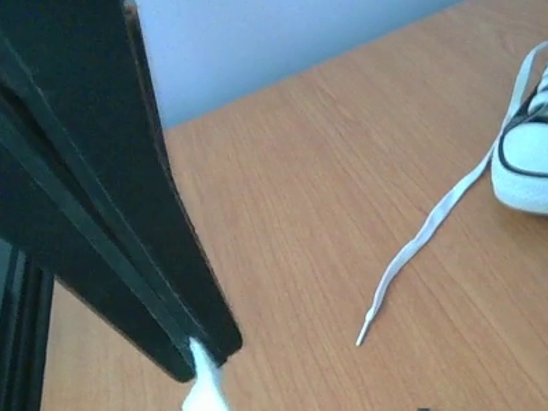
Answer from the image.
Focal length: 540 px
Question: Identify the one closer to the camera: the spot at <99, 47> or the spot at <142, 388>.
Answer: the spot at <99, 47>

Question: Which would the camera see as farther away: the spot at <327, 195> or the spot at <506, 407>?
Answer: the spot at <327, 195>

Question: Distance of the spot at <192, 320> from the lens? Roughly is fine. Spell it out.
Answer: eight centimetres

Question: Is the spot at <10, 250> less than 90 centimetres out from the lens? (Y/N)
Answer: Y

